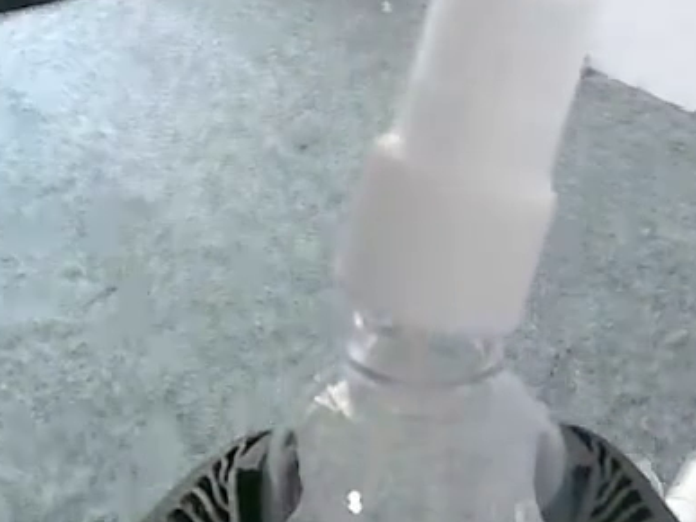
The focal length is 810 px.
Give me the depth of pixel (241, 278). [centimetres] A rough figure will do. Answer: 37
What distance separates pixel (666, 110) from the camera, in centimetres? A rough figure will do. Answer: 55
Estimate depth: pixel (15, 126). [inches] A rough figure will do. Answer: 19
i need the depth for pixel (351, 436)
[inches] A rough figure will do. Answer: 4
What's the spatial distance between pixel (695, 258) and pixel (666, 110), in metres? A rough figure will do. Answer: 0.16
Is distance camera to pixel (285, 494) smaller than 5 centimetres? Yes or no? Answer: No
